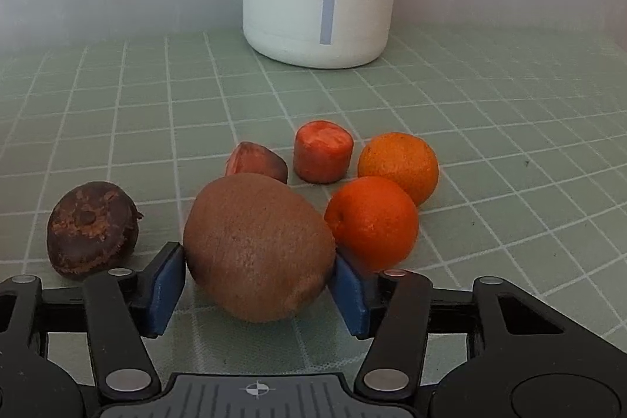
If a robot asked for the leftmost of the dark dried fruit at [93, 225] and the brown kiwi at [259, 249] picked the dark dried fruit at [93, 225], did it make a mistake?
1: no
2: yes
1
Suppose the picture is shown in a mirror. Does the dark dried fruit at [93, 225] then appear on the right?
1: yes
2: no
1
